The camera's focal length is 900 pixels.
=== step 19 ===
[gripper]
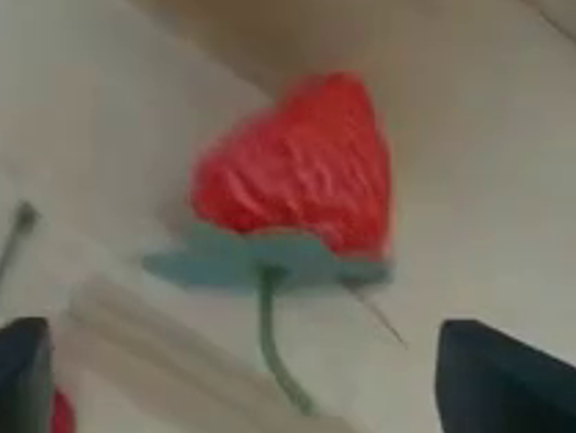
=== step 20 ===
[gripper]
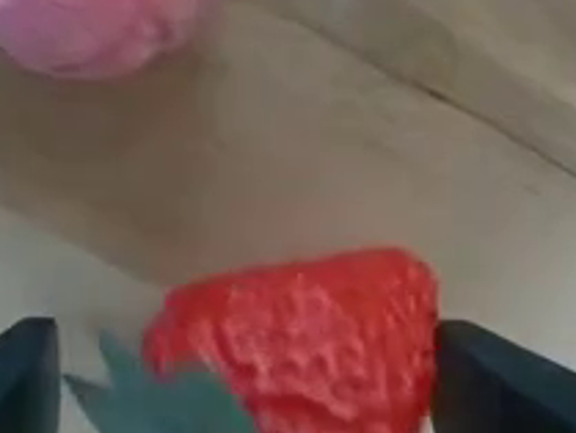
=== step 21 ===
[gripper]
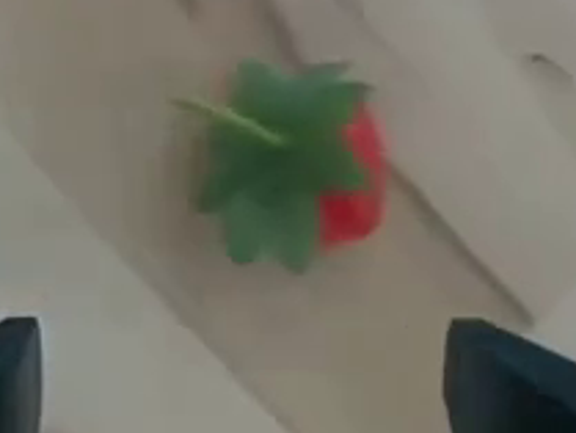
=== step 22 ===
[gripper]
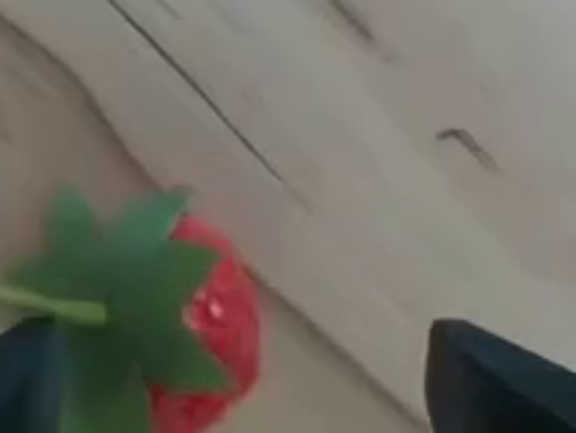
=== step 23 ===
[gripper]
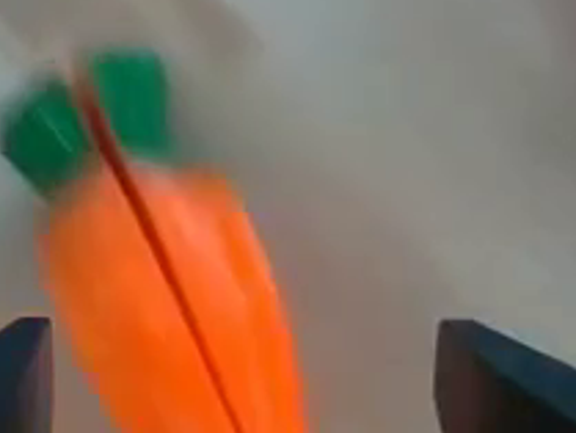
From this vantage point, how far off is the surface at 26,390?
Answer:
Depth: 0.085 meters.
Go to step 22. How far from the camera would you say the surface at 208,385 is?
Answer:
The depth is 0.131 meters.
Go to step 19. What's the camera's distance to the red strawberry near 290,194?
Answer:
Its depth is about 0.138 meters.
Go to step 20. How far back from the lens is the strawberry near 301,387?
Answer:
The depth is 0.098 meters.
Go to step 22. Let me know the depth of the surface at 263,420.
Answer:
That's 0.150 meters.
